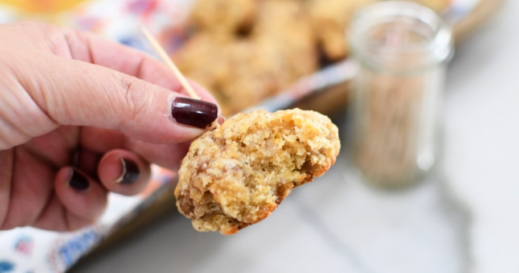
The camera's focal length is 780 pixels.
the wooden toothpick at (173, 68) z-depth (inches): 8.7
